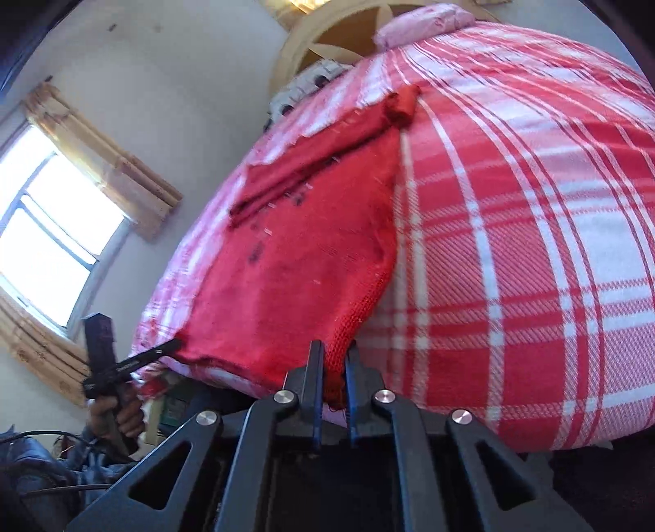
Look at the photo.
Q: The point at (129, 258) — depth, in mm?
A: 1258 mm
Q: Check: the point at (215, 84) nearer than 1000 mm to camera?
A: no
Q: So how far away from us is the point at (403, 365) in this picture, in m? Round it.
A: 0.13 m
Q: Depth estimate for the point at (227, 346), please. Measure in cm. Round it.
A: 23 cm
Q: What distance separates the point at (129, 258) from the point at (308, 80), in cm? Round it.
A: 158 cm
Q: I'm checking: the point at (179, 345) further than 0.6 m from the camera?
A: no
